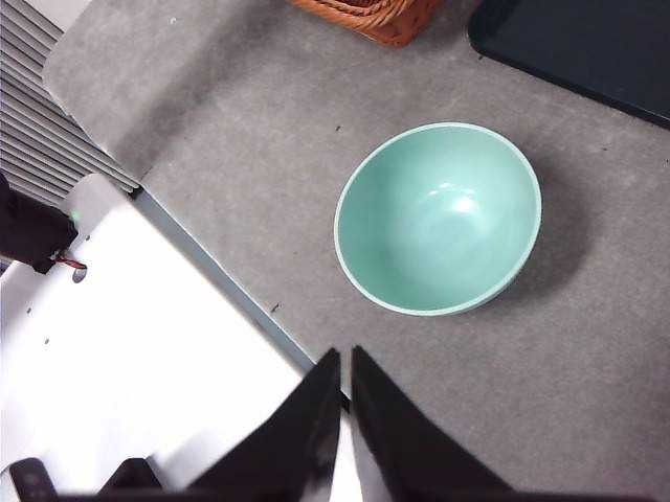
Query: Give me the depth of the surface at column 385, row 442. A rough figure will do. Write numbers in words.
Result: eight centimetres
Query: Give me the depth of the surface at column 276, row 427. A rough figure will do. Write numbers in words.
Result: eight centimetres
Query: Give me the depth of the surface at column 306, row 89. A rough figure will do. Write numbers in words.
Result: forty-two centimetres
Query: Give me the depth of the surface at column 327, row 337. A rough figure will do. Write numbers in words.
Result: thirty-three centimetres
Query: Give me the depth of the surface at column 59, row 154. A rough figure will do. Write numbers in words.
Result: one hundred twenty-two centimetres
Query: Give me the depth of the surface at column 543, row 247. A rough figure will do. Write numbers in words.
Result: twenty-nine centimetres
Query: Give me the direct distance from the surface at column 543, row 247 to the surface at column 385, row 442. A rough figure will do. Write numbers in words.
Result: twenty-five centimetres
